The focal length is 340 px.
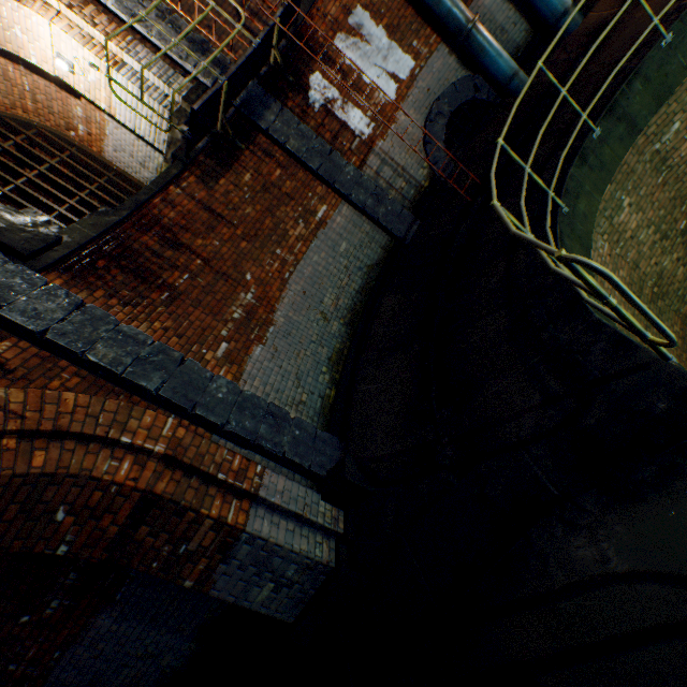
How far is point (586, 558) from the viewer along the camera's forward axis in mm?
2385

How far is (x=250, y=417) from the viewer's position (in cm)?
413

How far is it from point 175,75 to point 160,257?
3613 mm

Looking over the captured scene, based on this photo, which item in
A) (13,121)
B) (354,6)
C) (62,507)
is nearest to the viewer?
(62,507)

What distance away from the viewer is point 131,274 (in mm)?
4605

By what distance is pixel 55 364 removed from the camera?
3.35 meters

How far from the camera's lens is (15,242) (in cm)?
370

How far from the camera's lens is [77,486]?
287cm

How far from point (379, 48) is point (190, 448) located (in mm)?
8461

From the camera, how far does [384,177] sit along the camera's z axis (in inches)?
301

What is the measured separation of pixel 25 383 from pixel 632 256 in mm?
8234

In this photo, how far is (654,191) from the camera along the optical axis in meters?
5.64

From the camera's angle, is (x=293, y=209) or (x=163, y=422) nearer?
(x=163, y=422)

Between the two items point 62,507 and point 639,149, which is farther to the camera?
point 639,149

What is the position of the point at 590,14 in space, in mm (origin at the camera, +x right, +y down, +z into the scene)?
(4772, -6346, 6625)

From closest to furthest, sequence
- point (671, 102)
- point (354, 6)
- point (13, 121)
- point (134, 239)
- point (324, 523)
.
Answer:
1. point (324, 523)
2. point (134, 239)
3. point (671, 102)
4. point (354, 6)
5. point (13, 121)

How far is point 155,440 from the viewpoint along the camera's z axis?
328cm

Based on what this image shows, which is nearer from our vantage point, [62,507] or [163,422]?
[62,507]

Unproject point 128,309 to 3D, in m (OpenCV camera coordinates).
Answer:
(-2.69, -0.42, 4.29)

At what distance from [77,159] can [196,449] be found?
8297 mm

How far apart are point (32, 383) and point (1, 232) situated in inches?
73.1

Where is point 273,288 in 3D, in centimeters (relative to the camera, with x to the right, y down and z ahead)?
(-122, -96, 594)

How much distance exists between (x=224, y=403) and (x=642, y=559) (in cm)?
384
